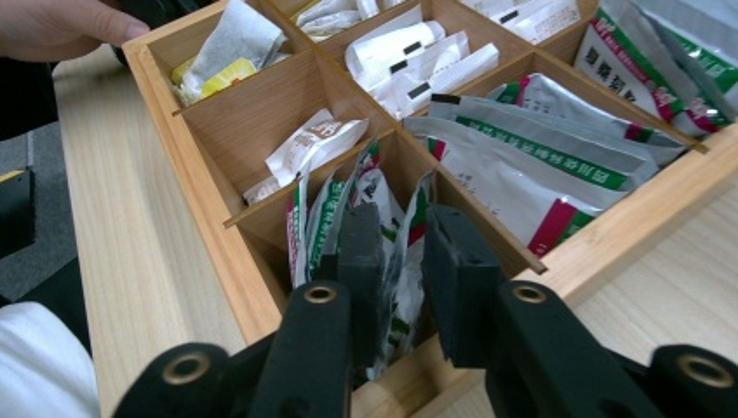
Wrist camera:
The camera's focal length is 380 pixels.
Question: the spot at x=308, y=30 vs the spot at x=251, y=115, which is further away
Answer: spot at x=308, y=30

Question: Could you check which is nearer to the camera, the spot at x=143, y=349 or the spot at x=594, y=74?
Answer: spot at x=594, y=74

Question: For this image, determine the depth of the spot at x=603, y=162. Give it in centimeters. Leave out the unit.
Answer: 12.3

